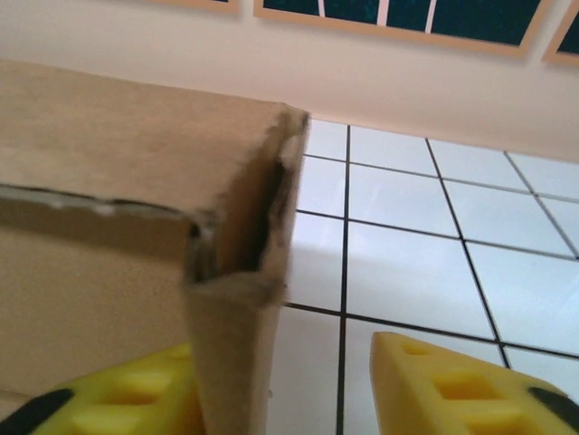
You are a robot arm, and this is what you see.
Point (354, 244) from point (338, 335), distance? (in inches) Roughly is fine. Return JSON. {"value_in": 3}
Does point (401, 260) appear closer to the camera than point (498, 193) in this picture? Return JSON. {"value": true}
How far away does point (338, 335) sit from the point where this was shot? (in inches) Roughly is fine. Return JSON. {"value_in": 8}
Quick one: point (163, 30) nearer the lens than point (354, 244)? Return JSON. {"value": false}
